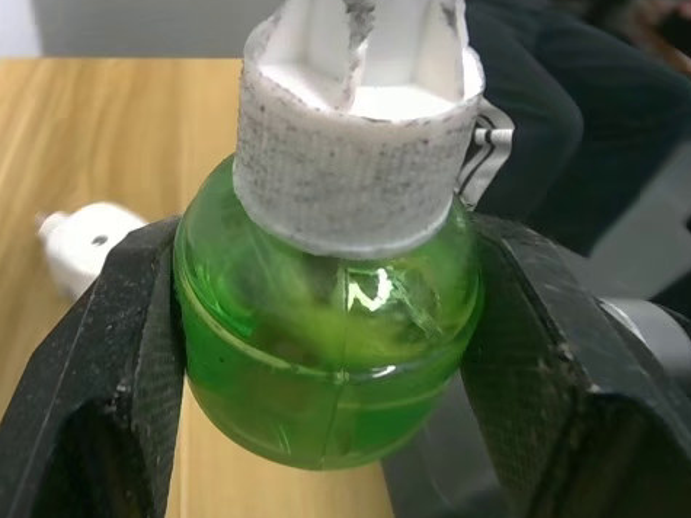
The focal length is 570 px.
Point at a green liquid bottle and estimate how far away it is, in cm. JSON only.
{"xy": [325, 320], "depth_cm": 6.5}
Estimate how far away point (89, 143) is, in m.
0.473
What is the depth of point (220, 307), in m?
0.068
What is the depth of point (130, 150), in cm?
47.2
